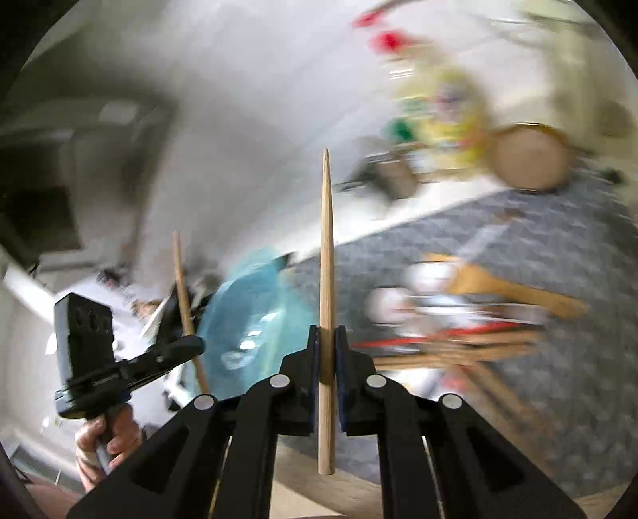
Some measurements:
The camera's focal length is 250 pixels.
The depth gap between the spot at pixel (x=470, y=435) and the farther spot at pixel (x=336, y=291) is 35 cm.
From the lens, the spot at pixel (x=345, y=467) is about 23 cm away.
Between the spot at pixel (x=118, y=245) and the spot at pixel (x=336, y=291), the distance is 92 cm.
